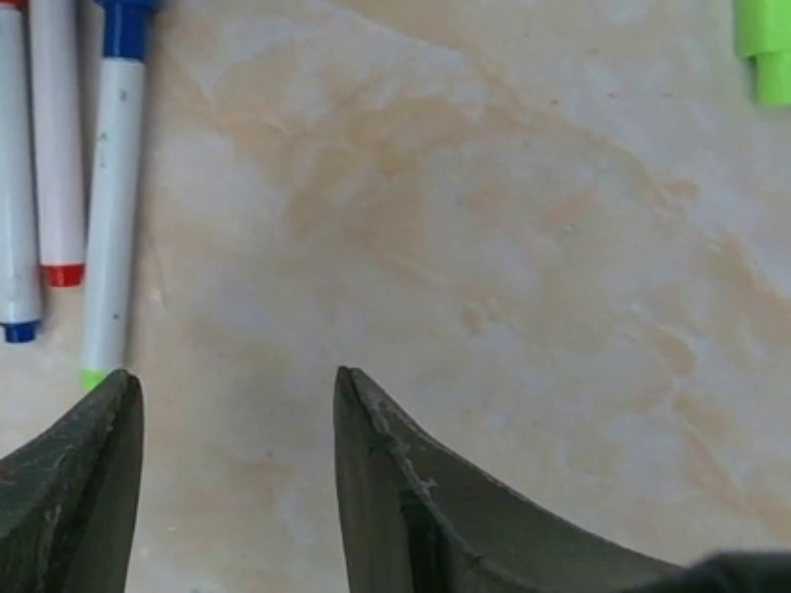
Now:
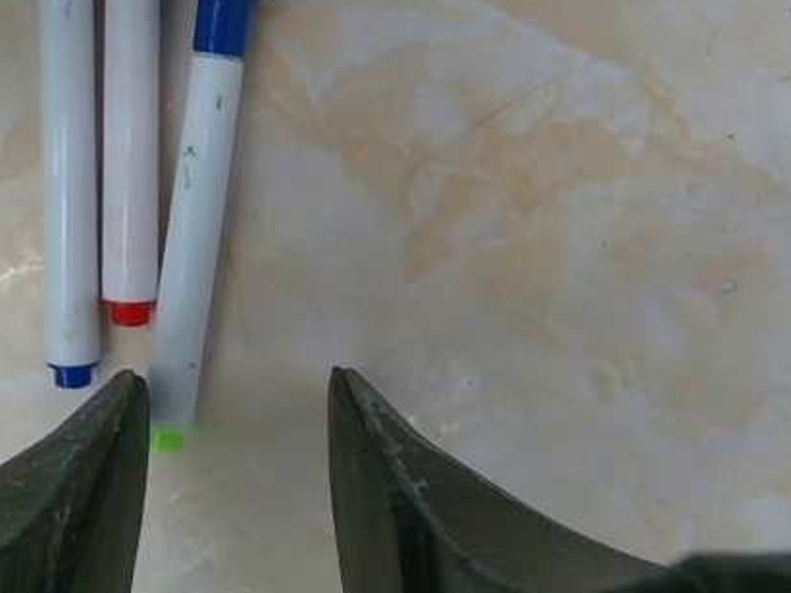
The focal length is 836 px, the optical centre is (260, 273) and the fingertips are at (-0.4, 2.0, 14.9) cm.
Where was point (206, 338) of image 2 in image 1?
[128, 294]
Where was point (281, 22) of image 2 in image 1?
[175, 33]
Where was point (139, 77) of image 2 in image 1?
[61, 83]
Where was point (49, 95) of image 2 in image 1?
out of view
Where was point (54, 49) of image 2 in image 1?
out of view
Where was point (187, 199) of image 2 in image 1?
[104, 176]
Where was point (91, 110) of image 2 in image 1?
[24, 111]
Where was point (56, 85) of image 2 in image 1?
out of view
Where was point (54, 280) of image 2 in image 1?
[0, 252]
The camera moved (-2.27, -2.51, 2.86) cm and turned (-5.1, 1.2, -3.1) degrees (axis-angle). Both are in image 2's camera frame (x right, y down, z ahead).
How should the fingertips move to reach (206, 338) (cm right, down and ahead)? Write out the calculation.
In image 1: (128, 294)
Lens distortion: small
With the camera's turn undone = (128, 294) rotated by (5.1, -1.2, 3.1) degrees = (111, 212)
Parallax in y = 212 - 338 = -126 px
Pixels from centre = 212 - 273 = -61 px
Depth = (focal length × move down - pixels from centre × move ahead) / parallax = (836 × (-2.51) - (-61) × 2.86) / (-126) = (-2098.36 - (-174.46)) / (-126) = -1923.9 / (-126) = 15.3 cm
Right of the camera = (x - centre x) × depth / focal length = (206 - 260) × 15.3 / 836 = -1.0 cm
Down from the camera = (y - centre y) × depth / focal length = (338 - 273) × 15.3 / 836 = 1.2 cm
Offset = (right, down, depth) - fingertips = (-1.0, 1.2, 15.3) - (-0.4, 2.0, 14.9) = (-0.6, -0.8, 0.4) cm
Would the fingertips close on that exact spot? maybe
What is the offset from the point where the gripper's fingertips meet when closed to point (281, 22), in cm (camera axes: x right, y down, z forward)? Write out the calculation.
In image 1: (175, 33)
Lens distortion: small
With the camera's turn undone = (175, 33) rotated by (5.1, -1.2, 3.1) degrees = (170, -55)
Parallax in x = 170 - 281 = -111 px
Pixels from centre = 170 - 260 = -90 px
Depth = (focal length × move right - pixels from centre × move ahead) / parallax = (836 × (-2.27) - (-90) × 2.86) / (-111) = (-1897.72 - (-257.4)) / (-111) = -1640.32 / (-111) = 14.8 cm
Right of the camera = (x - centre x) × depth / focal length = (281 - 260) × 14.8 / 836 = 0.4 cm
Down from the camera = (y - centre y) × depth / focal length = (22 - 273) × 14.8 / 836 = -4.4 cm
Offset = (right, down, depth) - fingertips = (0.4, -4.4, 14.8) - (-0.4, 2.0, 14.9) = (0.8, -6.4, -0.1) cm
Would the fingertips close on that exact spot? no
